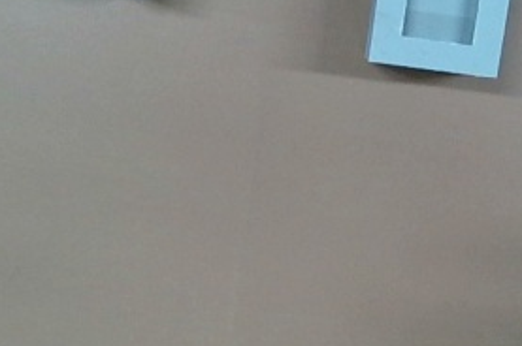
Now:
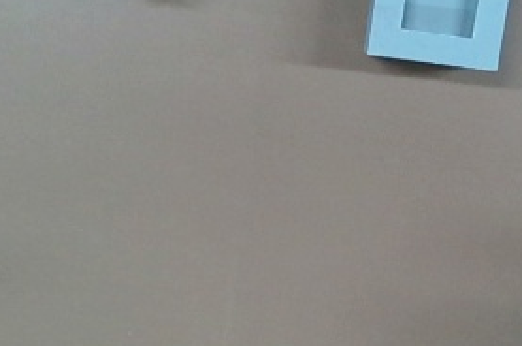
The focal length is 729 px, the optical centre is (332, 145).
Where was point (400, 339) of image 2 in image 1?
[401, 344]
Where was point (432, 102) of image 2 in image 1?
[432, 108]
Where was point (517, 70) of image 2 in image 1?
[516, 77]
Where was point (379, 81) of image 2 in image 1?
[380, 88]
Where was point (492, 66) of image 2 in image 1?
[492, 73]
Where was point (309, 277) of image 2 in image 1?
[311, 282]
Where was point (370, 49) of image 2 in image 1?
[371, 56]
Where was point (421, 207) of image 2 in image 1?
[421, 213]
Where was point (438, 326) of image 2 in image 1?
[438, 330]
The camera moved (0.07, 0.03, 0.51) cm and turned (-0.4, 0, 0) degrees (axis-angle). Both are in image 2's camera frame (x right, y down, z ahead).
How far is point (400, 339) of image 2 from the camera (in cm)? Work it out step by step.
In image 1: (401, 344)
Lens distortion: small
Without the rotation = (401, 344) rotated by (0.4, 0, 0) degrees = (401, 339)
Shift in x = 401 - 400 = 1 px, too small to triangulate
Depth ≈ 61.0 cm
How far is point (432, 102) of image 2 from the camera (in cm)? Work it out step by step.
In image 1: (432, 108)
Lens distortion: small
Without the rotation = (432, 108) rotated by (0.4, 0, 0) degrees = (432, 103)
Shift in y = 103 - 102 = 1 px, too small to triangulate
Depth ≈ 58.0 cm
